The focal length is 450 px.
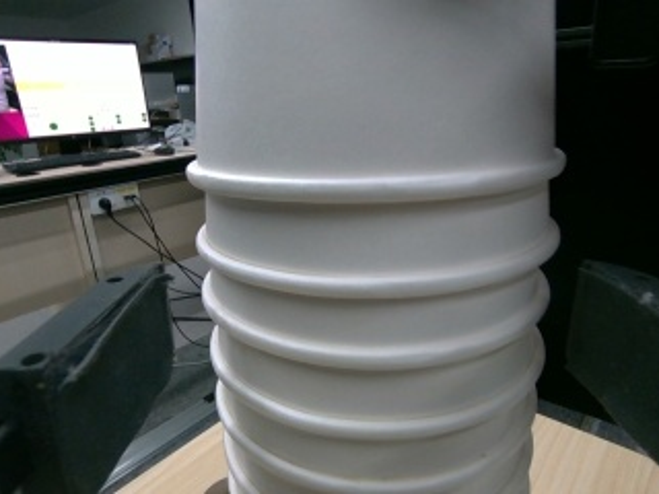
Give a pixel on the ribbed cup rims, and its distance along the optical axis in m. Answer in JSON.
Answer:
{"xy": [377, 309], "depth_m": 0.065}

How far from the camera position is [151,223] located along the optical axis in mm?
1569

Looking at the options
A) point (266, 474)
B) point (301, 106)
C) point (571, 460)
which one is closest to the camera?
point (301, 106)

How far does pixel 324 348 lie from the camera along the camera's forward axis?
2.64 inches

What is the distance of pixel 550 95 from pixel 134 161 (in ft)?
4.593

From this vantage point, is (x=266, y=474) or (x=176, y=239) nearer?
(x=266, y=474)

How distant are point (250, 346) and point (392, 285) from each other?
28mm

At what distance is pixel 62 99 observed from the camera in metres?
1.633

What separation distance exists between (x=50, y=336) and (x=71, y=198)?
1.567 m

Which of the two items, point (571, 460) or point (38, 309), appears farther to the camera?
point (38, 309)

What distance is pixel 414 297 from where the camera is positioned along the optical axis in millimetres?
63

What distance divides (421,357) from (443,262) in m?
0.014

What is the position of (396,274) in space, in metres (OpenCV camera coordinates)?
(0.010, 0.004, 0.064)

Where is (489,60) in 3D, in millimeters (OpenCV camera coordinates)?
(22, -26, 61)

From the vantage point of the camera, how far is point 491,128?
6.2 cm

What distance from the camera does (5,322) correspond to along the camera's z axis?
1.349m

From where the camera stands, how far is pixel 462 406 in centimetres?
7.1

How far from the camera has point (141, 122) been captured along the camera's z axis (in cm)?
180.8
